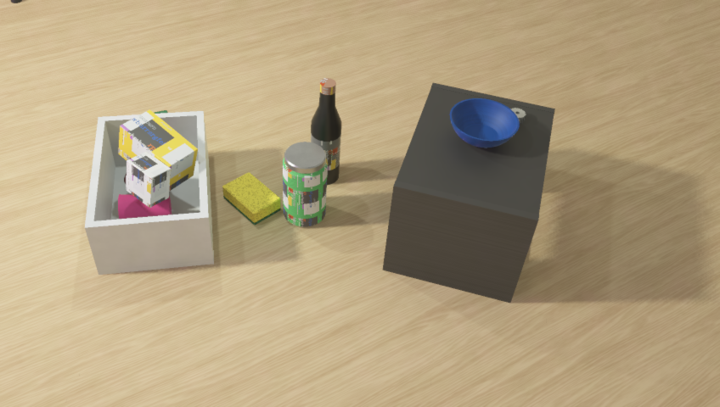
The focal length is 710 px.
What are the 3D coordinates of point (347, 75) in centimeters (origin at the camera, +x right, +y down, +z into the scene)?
(-3.0, -31.6, 175.3)

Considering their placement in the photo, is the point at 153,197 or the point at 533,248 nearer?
the point at 153,197

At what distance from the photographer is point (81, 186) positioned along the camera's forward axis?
1416 millimetres

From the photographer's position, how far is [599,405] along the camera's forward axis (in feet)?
3.717

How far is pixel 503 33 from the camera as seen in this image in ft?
6.376

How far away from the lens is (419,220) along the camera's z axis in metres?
1.198

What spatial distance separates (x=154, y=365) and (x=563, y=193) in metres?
0.876

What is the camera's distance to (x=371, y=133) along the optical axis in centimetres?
159.4

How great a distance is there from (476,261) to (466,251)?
0.091 ft

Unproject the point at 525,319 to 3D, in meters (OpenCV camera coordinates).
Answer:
(0.288, 0.202, 1.247)

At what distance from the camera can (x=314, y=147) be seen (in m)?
1.308

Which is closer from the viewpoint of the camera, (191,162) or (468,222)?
(468,222)

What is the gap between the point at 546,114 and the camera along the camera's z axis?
4.364 feet

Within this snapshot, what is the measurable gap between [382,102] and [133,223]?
70.8 centimetres

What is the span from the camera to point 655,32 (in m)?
1.999

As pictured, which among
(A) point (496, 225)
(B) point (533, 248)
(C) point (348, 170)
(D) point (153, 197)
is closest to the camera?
(A) point (496, 225)

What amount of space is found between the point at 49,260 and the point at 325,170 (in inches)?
20.38
